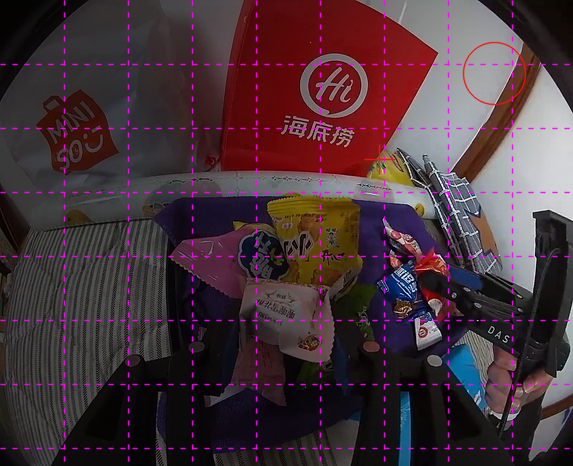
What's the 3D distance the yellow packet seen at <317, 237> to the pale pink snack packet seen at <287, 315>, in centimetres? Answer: 5 cm
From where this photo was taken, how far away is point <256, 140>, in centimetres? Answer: 24 cm
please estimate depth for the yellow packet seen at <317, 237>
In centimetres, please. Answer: 12 cm
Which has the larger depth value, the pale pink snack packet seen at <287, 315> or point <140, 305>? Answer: Point <140, 305>
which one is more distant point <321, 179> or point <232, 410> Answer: Point <321, 179>
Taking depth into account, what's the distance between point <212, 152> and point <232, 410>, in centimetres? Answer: 31 cm
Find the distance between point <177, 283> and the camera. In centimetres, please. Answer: 15 cm
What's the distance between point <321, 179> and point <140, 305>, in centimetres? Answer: 23 cm
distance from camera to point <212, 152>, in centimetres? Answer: 29 cm
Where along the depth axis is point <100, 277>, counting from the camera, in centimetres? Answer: 16 cm
